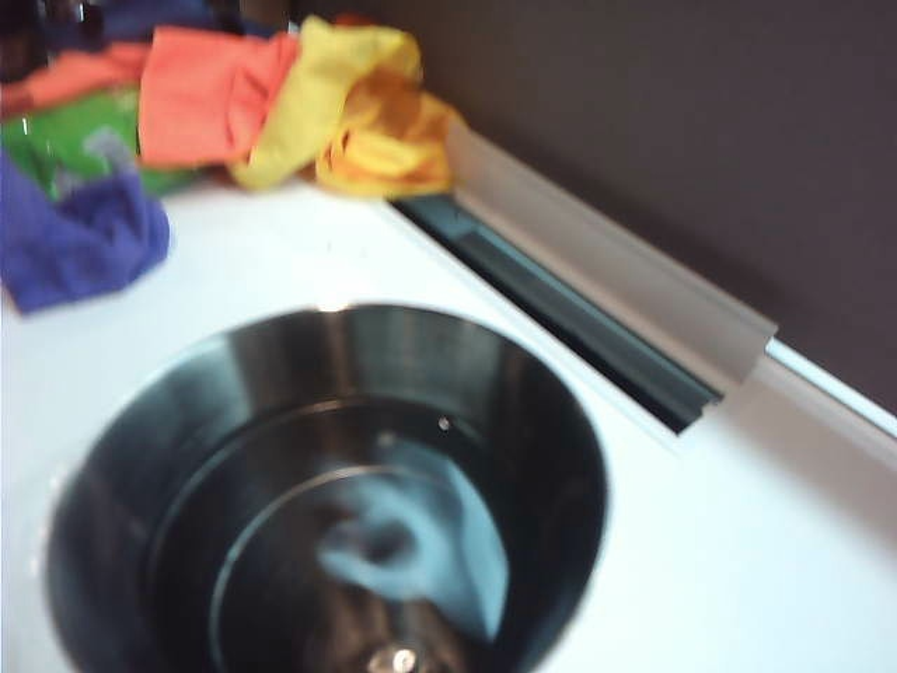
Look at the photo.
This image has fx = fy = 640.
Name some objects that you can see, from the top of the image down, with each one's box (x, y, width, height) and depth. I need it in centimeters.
- yellow cloth: [230, 17, 228, 179]; 62.9 cm
- orange cloth: [139, 27, 160, 140]; 58.3 cm
- orange cloth: [0, 42, 150, 76]; 54.1 cm
- orange cloth: [315, 70, 148, 128]; 62.9 cm
- green cloth: [0, 87, 198, 113]; 50.8 cm
- purple cloth: [0, 153, 170, 160]; 46.9 cm

